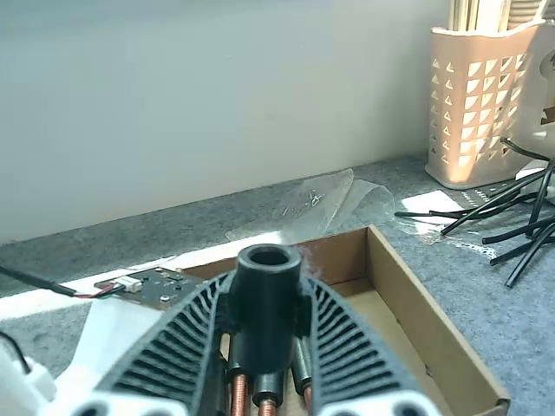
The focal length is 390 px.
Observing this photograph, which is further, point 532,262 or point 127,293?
point 532,262

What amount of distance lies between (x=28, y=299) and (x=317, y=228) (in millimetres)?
274

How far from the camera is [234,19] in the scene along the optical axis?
1.330 ft

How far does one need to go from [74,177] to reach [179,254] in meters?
0.162

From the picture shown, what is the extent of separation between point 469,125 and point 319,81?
0.561 ft

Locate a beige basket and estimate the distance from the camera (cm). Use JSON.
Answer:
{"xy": [486, 95], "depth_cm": 38.1}

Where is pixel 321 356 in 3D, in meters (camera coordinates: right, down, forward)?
(0.008, 0.034, 0.090)

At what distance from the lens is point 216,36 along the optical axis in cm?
40.9

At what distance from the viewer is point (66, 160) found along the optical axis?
1.412ft

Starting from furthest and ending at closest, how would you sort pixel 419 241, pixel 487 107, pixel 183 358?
1. pixel 487 107
2. pixel 419 241
3. pixel 183 358

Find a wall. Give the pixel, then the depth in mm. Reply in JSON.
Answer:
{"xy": [216, 95], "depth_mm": 436}

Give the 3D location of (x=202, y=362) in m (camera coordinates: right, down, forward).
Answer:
(-0.019, 0.034, 0.087)

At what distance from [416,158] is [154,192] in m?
0.335

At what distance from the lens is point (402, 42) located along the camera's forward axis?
18.04 inches

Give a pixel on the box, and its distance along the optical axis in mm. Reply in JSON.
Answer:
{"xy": [408, 298], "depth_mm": 252}

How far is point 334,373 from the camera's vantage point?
85mm

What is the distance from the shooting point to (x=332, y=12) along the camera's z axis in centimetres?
42.5

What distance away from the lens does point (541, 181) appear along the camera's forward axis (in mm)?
359

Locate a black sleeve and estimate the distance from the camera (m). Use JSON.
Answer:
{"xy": [266, 298], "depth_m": 0.110}

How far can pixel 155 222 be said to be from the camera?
45.3cm

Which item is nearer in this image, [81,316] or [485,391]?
[485,391]
